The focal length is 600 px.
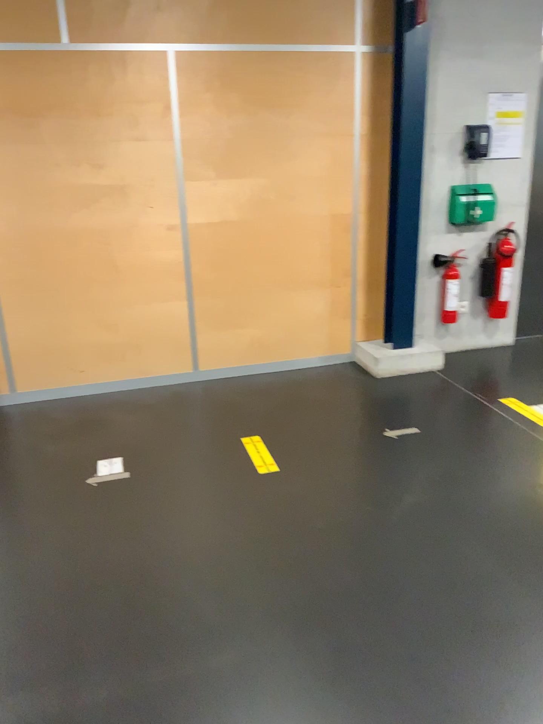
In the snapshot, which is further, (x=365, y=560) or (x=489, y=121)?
(x=489, y=121)

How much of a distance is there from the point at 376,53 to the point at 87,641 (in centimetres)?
358

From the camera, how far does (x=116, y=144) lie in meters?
3.54

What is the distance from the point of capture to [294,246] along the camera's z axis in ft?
13.1

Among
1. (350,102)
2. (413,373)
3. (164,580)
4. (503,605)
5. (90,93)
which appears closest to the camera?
(503,605)

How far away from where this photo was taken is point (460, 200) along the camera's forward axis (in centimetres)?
408

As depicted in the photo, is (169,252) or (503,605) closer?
(503,605)

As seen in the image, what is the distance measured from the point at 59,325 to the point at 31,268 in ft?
1.26

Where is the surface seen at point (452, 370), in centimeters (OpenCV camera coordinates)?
(124, 11, 410)

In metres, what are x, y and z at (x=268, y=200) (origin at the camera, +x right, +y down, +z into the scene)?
(-0.01, -0.99, 3.87)

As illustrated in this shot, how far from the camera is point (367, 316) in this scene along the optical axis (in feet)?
14.1

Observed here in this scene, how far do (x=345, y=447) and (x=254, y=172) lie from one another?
1.82 meters

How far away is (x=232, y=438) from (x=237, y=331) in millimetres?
1029

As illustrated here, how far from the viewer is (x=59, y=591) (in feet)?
7.07

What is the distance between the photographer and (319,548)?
7.67ft

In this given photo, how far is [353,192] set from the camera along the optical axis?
3982 millimetres

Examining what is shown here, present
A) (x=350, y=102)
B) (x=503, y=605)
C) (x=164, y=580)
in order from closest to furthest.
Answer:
(x=503, y=605) < (x=164, y=580) < (x=350, y=102)

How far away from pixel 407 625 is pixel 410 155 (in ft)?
9.36

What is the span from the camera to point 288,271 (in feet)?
13.3

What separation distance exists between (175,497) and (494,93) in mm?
3296

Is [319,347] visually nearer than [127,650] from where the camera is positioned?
No

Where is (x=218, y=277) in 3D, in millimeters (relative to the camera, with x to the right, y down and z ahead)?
(-345, -505, 3941)

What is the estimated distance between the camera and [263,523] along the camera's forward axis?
2.51 metres
